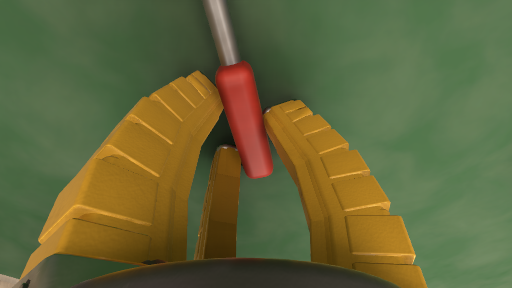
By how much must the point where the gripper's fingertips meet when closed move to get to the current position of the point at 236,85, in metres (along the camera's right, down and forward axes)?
(0.001, -0.016, -0.027)

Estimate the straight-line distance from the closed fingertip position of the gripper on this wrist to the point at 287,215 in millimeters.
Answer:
99

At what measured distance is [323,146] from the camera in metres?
0.095

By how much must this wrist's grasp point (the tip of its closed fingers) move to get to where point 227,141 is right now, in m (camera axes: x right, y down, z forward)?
(-0.008, 0.008, 0.014)

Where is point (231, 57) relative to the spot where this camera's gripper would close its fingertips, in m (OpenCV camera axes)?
(-0.001, -0.029, -0.027)

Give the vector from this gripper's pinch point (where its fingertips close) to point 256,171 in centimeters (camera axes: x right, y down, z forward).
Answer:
(1.0, 2.6, 0.6)

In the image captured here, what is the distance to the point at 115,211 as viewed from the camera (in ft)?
0.152

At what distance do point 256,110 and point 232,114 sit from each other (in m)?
0.012

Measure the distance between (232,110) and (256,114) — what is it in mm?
12

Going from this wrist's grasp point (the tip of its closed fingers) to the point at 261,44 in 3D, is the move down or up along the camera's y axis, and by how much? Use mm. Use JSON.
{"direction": "up", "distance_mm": 37}

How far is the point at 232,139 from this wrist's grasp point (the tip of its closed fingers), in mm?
16

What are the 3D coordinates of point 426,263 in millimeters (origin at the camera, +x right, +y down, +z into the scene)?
(183, 128, 260)

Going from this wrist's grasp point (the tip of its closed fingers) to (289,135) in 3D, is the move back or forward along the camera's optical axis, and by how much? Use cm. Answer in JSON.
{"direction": "back", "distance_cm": 2.8}

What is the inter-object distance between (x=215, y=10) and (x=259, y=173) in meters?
0.086

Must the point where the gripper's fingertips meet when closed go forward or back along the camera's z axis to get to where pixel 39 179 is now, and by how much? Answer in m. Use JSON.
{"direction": "forward", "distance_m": 0.026}

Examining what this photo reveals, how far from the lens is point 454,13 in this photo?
111 mm

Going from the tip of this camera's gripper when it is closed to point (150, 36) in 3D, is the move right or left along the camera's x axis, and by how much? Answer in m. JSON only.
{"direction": "left", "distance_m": 0.038}

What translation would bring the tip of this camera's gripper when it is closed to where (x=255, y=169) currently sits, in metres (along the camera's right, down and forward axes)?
(0.010, 0.024, 0.005)

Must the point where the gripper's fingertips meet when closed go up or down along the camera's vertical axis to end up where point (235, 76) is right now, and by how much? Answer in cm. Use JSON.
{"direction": "up", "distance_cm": 2.0}

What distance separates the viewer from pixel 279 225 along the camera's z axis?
20.5 cm
